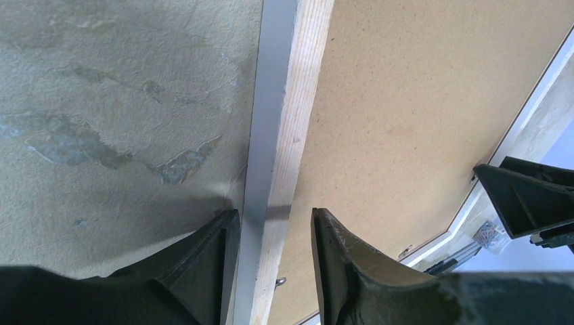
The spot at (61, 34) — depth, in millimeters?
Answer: around 76 mm
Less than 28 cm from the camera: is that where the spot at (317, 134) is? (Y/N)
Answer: Y
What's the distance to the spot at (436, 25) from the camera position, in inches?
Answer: around 6.2 in
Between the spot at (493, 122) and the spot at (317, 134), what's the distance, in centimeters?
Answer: around 23.7 cm
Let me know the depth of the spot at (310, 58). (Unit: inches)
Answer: around 4.2 in
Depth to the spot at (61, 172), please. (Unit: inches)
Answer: around 3.7 in
